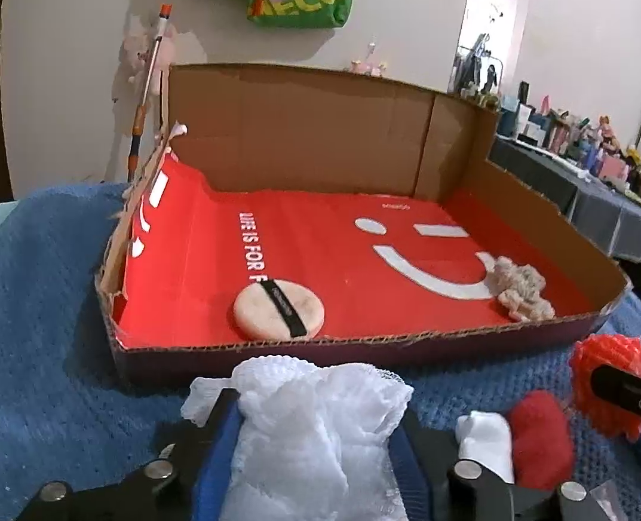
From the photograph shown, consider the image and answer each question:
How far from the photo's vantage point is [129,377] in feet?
0.498

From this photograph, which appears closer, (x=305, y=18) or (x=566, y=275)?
(x=566, y=275)

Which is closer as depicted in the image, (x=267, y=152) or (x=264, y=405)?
(x=264, y=405)

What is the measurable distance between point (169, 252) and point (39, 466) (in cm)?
15.7

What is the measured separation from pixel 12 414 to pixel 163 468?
136 mm

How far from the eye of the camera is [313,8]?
926 millimetres

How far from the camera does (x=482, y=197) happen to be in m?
0.405

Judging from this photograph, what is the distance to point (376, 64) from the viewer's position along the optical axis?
117.4 centimetres

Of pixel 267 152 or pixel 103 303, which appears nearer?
pixel 103 303

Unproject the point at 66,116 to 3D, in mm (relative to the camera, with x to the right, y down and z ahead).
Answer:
(-923, -567, 1052)

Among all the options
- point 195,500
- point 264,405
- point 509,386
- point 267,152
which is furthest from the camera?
point 267,152

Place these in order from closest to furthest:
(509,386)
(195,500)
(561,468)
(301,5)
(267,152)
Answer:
(195,500) → (561,468) → (509,386) → (267,152) → (301,5)

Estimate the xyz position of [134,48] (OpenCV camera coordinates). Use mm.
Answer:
(-595, -722, 959)

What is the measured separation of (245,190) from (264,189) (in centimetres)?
2.1

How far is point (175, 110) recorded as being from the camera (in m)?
0.320

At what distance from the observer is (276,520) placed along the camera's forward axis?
85 mm

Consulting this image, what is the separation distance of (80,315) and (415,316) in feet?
0.725

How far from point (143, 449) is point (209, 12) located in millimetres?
1270

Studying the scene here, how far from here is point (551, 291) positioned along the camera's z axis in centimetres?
28.7

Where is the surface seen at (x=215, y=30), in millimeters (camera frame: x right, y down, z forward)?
(-336, -776, 1018)

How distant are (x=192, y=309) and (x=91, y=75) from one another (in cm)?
128.6

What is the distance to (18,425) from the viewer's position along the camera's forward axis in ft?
0.399

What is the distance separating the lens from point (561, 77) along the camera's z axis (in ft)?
4.126
